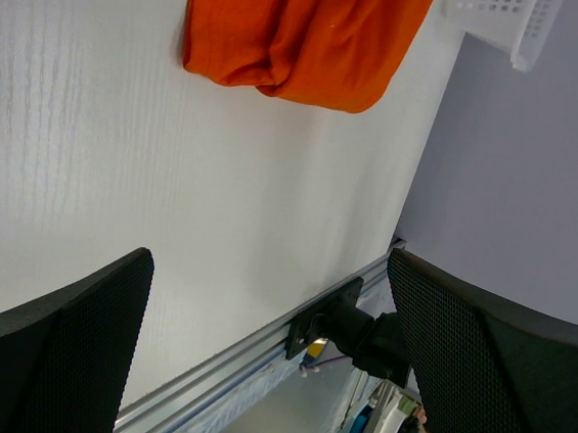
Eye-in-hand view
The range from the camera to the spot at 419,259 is 131 millimetres.
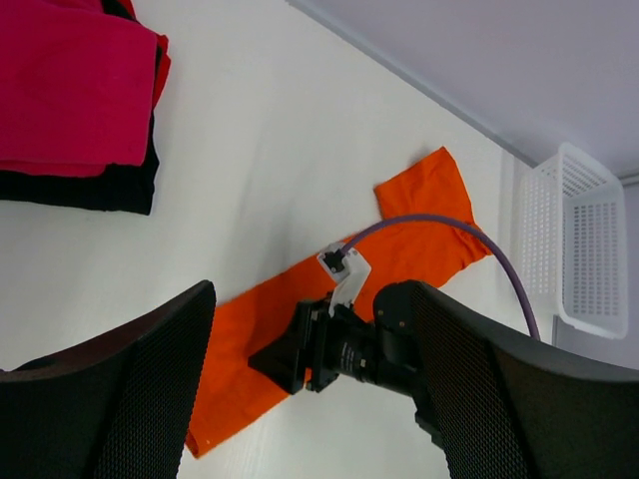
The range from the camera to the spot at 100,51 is 337 millimetres.
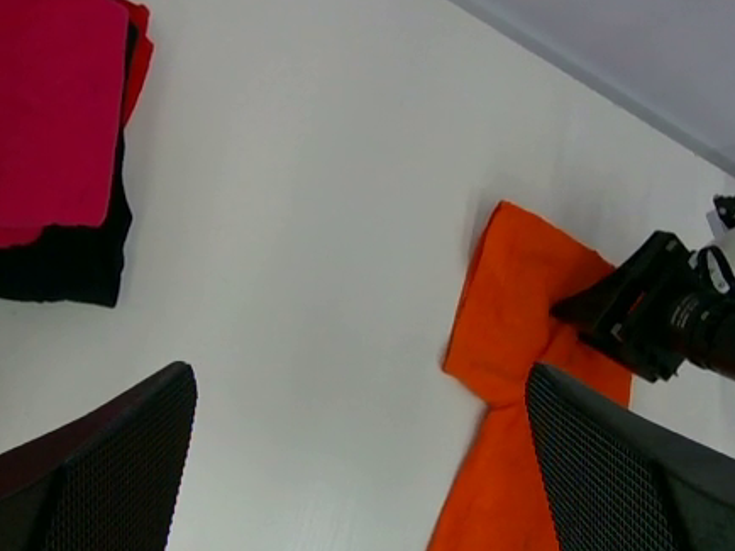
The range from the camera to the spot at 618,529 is 98 millimetres.
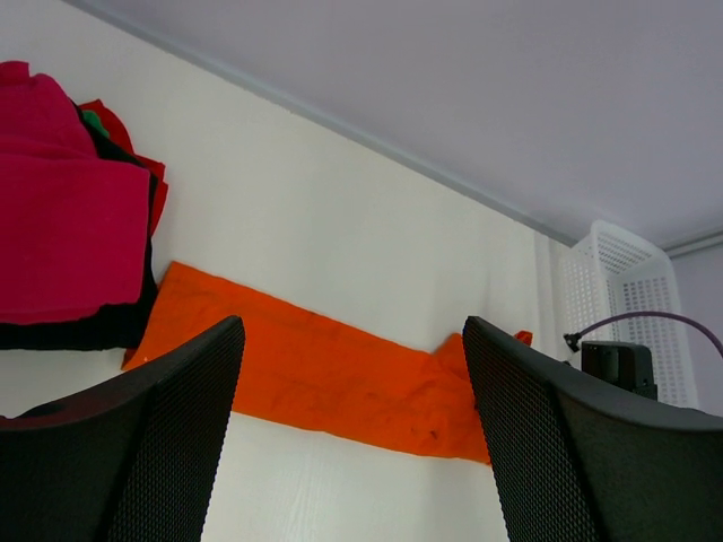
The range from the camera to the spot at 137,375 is 95 millimetres.
